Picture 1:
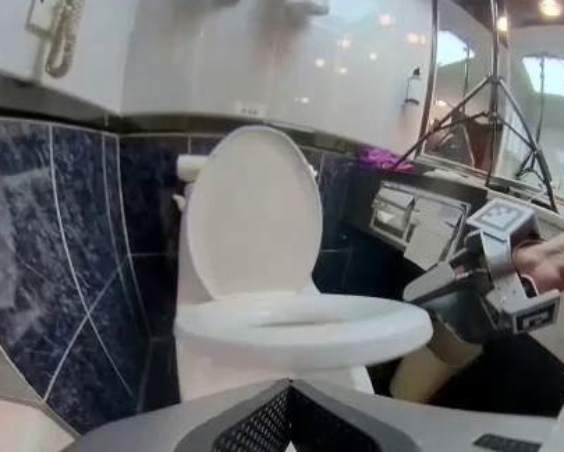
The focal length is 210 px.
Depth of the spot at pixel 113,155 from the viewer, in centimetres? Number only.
54.6
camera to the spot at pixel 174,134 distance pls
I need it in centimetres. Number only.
62.3
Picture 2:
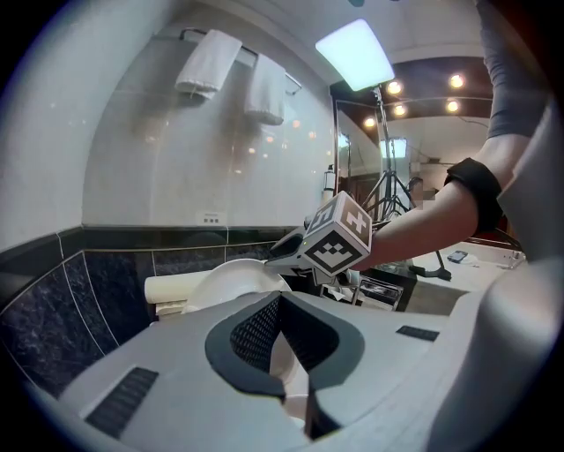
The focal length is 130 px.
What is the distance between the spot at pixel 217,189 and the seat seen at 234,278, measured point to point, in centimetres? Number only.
28.4
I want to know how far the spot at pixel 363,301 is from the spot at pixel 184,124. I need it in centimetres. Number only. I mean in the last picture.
85.3
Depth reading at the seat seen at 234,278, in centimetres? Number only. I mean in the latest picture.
28.0
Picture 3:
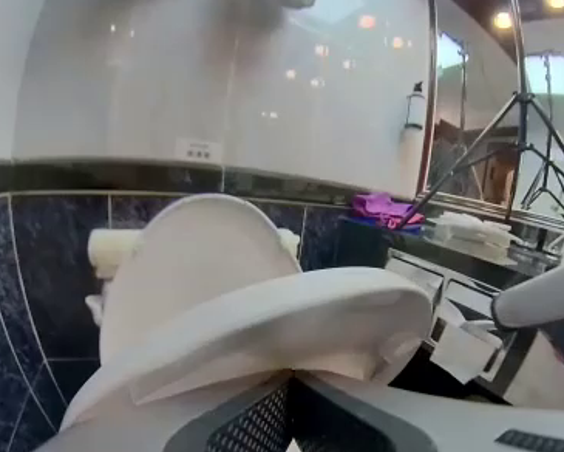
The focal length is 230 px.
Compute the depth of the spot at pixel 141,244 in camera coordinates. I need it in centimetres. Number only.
29.0
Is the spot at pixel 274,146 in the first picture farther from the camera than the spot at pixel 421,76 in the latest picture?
no
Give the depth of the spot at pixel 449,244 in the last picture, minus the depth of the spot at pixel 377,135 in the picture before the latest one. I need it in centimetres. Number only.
-37.4
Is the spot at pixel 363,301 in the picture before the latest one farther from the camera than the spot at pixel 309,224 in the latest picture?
no
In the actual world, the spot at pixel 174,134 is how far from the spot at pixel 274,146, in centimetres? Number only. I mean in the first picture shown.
33.4
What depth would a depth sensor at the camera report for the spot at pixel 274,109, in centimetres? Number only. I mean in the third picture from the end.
69.2
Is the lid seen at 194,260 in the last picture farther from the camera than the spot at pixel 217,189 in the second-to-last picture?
no
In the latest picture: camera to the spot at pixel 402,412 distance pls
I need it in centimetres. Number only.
5.6
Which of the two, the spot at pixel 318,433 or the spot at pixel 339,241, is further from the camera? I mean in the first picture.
spot at pixel 339,241
